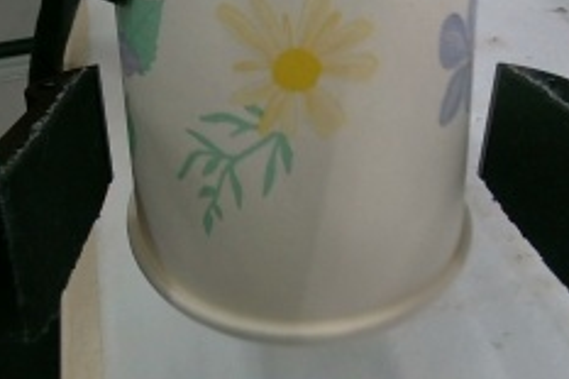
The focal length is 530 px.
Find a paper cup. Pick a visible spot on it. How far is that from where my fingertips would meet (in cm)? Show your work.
Where the fingertips would meet: at (295, 157), depth ≈ 11.2 cm
Paper cup: at (294, 18), depth ≈ 6.9 cm
Ahead = object depth - fingertip depth = 6.9 - 11.2 = -4.3 cm
Right of the fingertips ≈ -0.4 cm
Down from the fingertips ≈ -2.1 cm
Straight-line distance = √(ahead² + right² + down²) = √((-4.3)² + (-0.4)² + (-2.1)²) = 4.8 cm
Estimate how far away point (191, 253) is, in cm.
8.5
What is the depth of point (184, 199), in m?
0.082
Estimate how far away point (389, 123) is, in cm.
7.4
